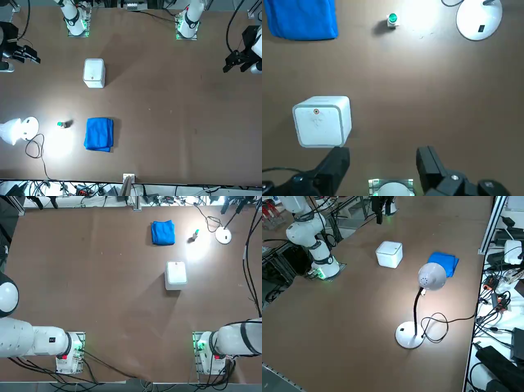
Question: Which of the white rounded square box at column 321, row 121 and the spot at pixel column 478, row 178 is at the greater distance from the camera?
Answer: The spot at pixel column 478, row 178.

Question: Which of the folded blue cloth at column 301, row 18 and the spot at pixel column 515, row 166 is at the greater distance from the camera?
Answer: The spot at pixel column 515, row 166.

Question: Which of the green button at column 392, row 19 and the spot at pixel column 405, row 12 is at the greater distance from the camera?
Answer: The spot at pixel column 405, row 12.

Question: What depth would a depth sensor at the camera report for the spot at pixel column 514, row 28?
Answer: Around 20.2 inches.

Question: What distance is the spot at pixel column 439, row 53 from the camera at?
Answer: Around 21.2 inches.

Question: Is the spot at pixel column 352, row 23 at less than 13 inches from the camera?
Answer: Nope.

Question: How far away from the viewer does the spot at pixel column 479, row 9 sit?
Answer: Around 19.0 inches.

